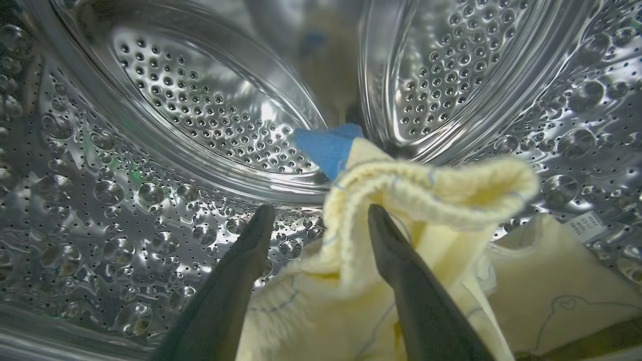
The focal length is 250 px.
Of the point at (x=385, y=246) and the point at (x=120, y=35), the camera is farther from the point at (x=120, y=35).
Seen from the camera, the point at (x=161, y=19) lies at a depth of 240 mm.
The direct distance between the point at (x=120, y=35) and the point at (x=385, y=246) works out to 331 mm.
